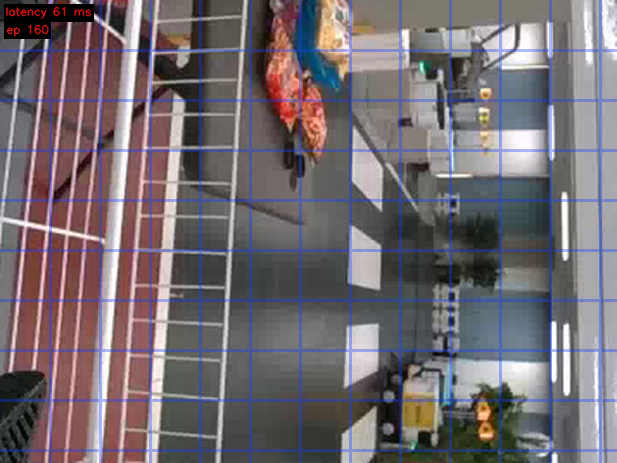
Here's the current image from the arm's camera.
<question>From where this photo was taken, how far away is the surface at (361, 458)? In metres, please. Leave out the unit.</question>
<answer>6.88</answer>
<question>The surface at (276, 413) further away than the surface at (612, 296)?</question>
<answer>Yep.</answer>
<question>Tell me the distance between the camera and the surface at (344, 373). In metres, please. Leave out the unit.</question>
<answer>6.06</answer>
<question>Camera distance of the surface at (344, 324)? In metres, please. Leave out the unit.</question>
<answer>6.04</answer>
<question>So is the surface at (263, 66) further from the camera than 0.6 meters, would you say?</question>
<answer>Yep.</answer>
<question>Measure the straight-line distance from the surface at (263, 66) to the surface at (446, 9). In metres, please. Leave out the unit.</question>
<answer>1.04</answer>
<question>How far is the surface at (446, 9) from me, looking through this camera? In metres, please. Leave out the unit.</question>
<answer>2.21</answer>
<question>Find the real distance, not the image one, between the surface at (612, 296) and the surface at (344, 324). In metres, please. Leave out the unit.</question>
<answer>5.66</answer>
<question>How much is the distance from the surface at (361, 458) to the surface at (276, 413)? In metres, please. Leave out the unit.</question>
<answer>2.96</answer>
